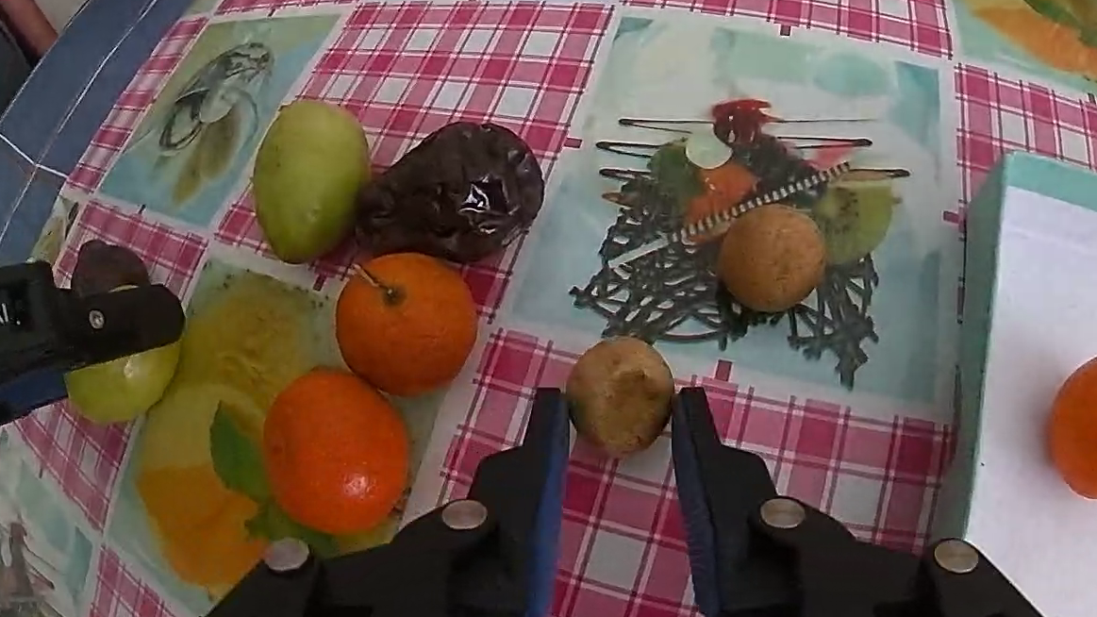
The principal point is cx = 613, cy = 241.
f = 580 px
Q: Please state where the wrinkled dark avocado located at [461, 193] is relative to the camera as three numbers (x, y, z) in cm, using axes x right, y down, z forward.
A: (-3.7, -1.6, 13.9)
